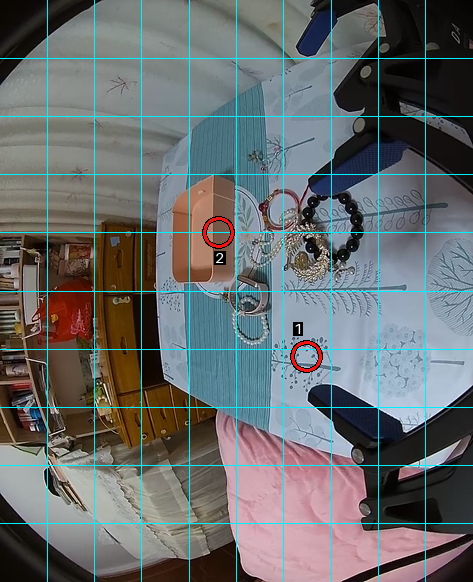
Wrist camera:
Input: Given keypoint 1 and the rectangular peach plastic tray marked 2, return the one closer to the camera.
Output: Keypoint 1.
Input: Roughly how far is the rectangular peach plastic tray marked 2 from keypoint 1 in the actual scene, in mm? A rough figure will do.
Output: Roughly 224 mm.
